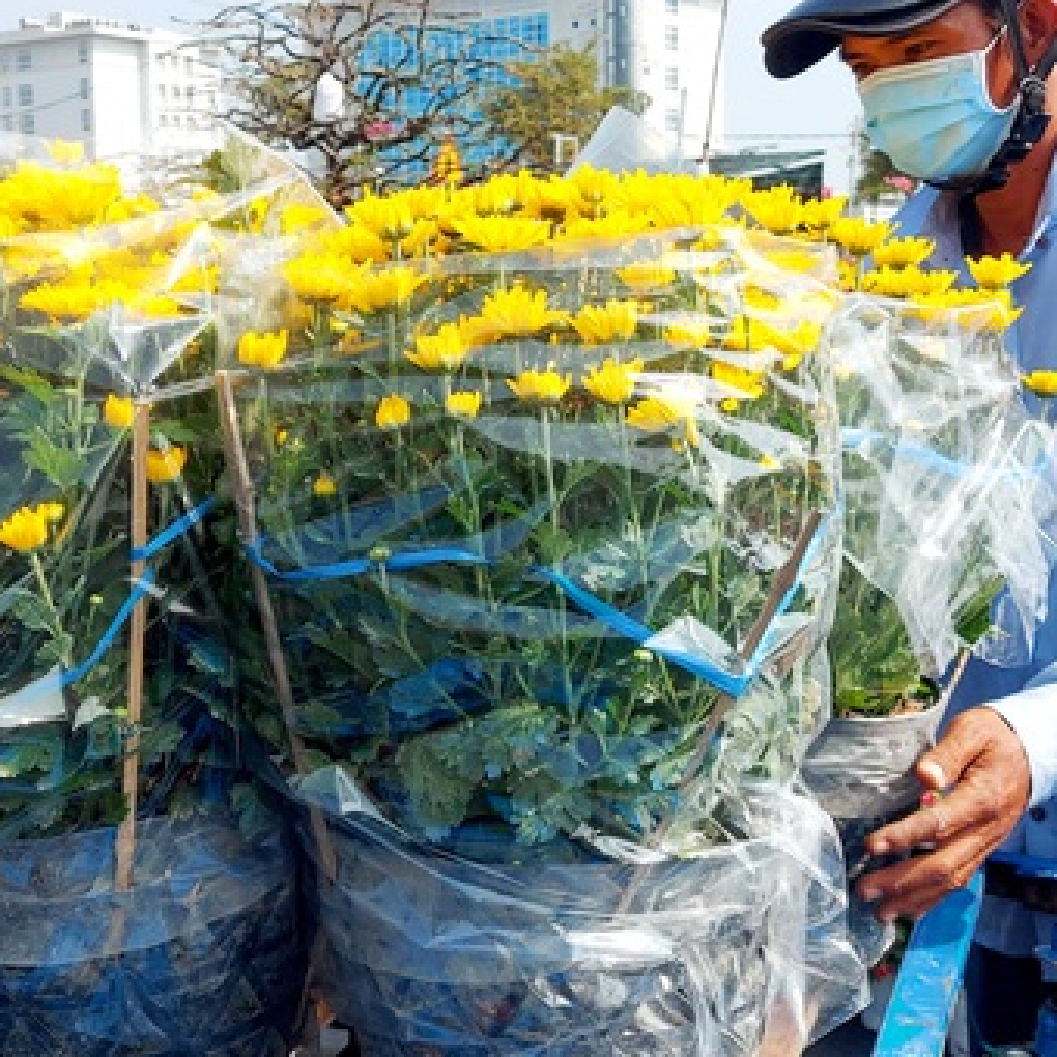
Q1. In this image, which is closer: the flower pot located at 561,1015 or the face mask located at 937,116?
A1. flower pot

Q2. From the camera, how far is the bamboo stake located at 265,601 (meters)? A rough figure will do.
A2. 1.4

